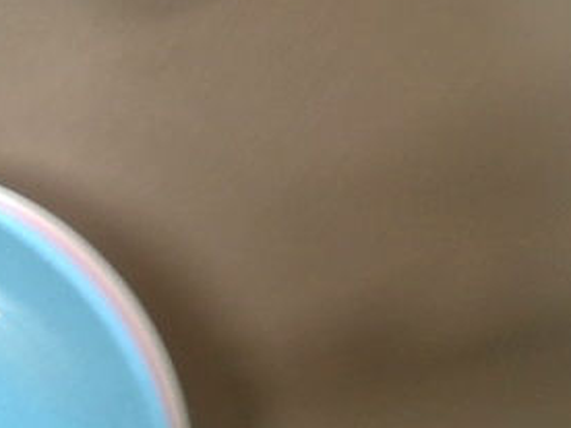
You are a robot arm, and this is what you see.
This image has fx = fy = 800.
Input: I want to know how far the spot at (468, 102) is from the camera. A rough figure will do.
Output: 25 centimetres
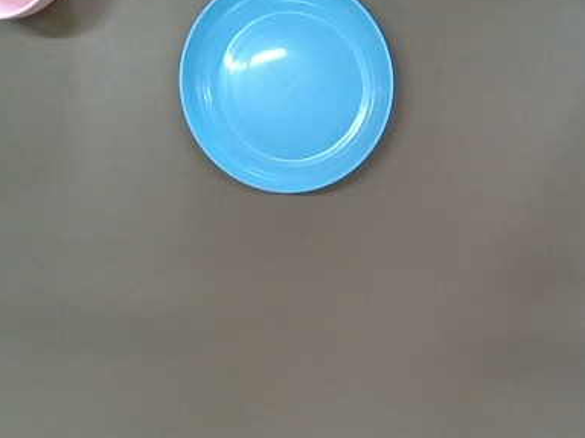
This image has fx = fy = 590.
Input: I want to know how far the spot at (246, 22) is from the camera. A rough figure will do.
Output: 57 centimetres
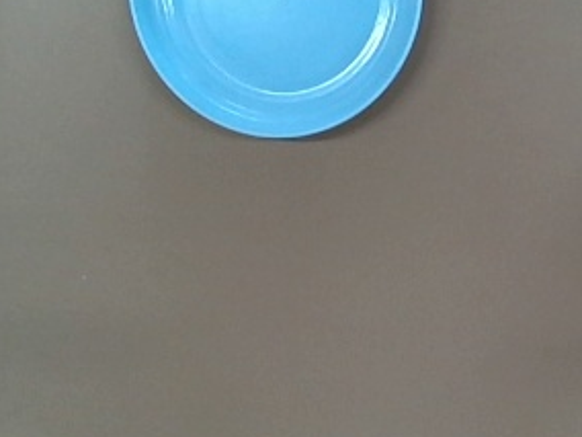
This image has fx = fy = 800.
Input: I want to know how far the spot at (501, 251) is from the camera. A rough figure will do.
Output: 57 centimetres
